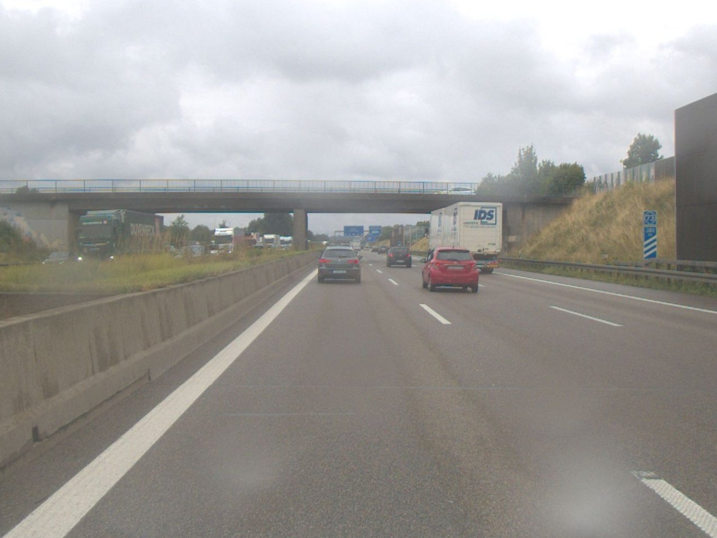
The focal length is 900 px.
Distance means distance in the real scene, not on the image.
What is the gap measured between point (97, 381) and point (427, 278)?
975 inches

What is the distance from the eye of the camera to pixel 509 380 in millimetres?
10862

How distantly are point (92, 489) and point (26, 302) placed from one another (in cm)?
508

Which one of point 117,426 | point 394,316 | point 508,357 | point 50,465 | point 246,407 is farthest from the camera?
point 394,316

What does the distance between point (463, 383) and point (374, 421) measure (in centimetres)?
260

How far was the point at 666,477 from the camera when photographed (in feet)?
20.3

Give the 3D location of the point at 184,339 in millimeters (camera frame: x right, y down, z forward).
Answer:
(-2357, 907, 12222)

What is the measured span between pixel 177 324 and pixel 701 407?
21.5ft

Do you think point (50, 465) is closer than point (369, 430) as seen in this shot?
Yes

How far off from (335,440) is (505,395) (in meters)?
2.82

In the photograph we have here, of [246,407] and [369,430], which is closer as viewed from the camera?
[369,430]

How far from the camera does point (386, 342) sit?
14789 millimetres

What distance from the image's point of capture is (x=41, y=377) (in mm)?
6662

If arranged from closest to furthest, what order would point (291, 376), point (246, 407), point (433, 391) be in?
1. point (246, 407)
2. point (433, 391)
3. point (291, 376)

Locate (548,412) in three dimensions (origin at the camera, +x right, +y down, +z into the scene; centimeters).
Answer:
(182, 131, 866)

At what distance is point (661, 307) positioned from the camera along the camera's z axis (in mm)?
24988

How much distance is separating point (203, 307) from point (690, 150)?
2823 cm

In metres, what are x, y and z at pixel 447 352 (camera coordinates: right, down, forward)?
(1.33, 1.18, 13.42)

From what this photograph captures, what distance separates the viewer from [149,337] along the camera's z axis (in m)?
10.3

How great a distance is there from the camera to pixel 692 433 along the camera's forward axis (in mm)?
7710

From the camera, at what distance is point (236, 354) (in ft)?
42.9

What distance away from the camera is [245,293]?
793 inches

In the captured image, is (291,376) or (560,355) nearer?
(291,376)
